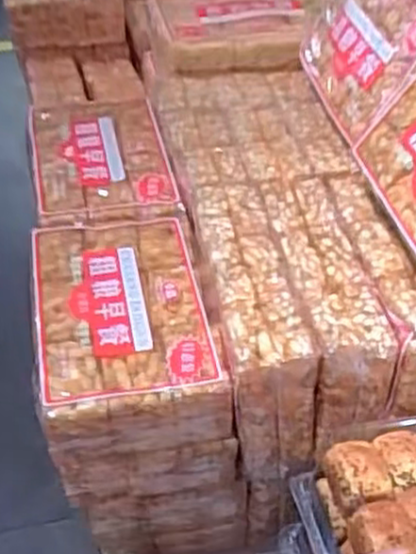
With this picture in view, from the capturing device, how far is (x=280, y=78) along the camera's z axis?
0.882 m

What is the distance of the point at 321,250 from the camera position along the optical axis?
615 mm

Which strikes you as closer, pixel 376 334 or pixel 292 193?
pixel 376 334

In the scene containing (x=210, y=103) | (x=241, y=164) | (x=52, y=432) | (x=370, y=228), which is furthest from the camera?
(x=210, y=103)

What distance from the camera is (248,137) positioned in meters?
0.782

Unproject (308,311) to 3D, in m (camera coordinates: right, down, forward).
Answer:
(0.077, 0.026, 0.553)

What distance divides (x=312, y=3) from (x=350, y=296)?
1.681 ft

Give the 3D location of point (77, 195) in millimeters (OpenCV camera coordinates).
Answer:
(-121, -73, 732)

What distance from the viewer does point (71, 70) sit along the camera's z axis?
984 millimetres

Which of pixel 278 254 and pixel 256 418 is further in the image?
pixel 278 254

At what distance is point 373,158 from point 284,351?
224 millimetres

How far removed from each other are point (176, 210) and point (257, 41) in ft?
0.900

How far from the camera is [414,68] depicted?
0.660m

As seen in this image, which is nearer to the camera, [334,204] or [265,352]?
[265,352]

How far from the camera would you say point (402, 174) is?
23.89 inches

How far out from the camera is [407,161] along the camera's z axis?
603mm

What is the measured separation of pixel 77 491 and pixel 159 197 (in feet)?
0.990

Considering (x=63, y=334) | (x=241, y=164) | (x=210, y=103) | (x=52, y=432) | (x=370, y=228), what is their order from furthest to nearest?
(x=210, y=103), (x=241, y=164), (x=370, y=228), (x=63, y=334), (x=52, y=432)

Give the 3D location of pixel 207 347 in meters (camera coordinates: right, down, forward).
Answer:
(-0.001, 0.055, 0.562)

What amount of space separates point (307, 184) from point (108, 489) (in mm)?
335

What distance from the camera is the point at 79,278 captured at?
2.074ft

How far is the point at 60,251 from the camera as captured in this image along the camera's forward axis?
66.1cm

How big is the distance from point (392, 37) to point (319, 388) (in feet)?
1.163
